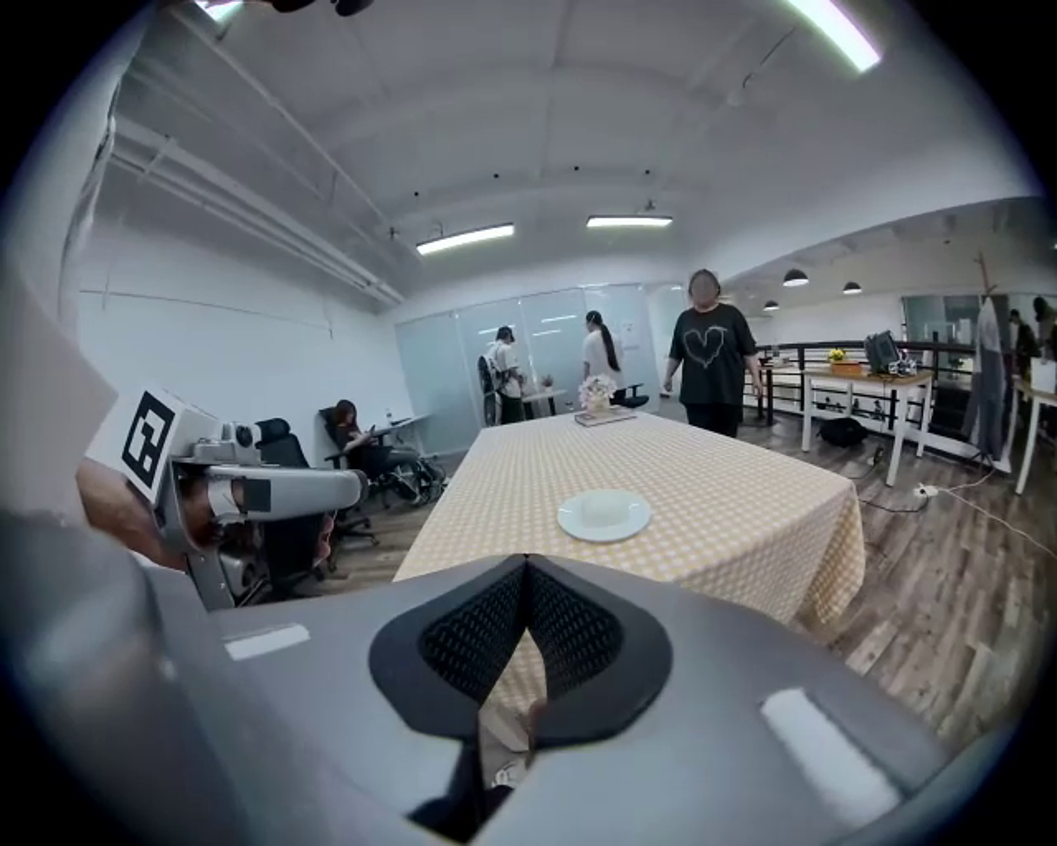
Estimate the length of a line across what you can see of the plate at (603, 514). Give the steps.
Actual size ≈ 15.5 cm
Edges: (557, 516), (651, 516)
Size in the image = 651 - 557 = 94 px
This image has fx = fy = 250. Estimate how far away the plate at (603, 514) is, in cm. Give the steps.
Depth = focal length · actual size / size in the image = 250 · 15.5 / 94 = 41.2 cm
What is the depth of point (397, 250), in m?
3.199
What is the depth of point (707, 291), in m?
1.291
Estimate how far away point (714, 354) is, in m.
1.368
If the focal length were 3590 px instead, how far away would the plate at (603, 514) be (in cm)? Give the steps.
Depth = focal length · actual size / size in the image = 3590 · 15.5 / 94 = 592.0 cm
